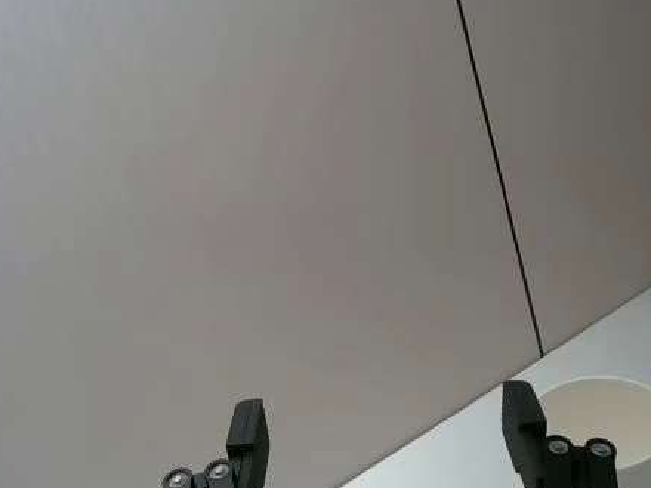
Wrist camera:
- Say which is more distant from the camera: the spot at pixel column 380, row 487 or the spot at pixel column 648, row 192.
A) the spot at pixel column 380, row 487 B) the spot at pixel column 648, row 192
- B
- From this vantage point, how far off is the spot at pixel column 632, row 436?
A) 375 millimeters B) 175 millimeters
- A
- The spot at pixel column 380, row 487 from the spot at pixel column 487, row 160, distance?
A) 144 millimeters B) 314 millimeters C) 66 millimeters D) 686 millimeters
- B
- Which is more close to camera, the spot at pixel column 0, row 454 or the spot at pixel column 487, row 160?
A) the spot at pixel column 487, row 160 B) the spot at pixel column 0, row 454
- B
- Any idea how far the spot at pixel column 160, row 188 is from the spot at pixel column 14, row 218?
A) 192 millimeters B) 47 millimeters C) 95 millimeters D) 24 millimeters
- C
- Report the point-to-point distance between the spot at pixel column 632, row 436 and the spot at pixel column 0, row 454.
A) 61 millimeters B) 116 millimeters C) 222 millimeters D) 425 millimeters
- D
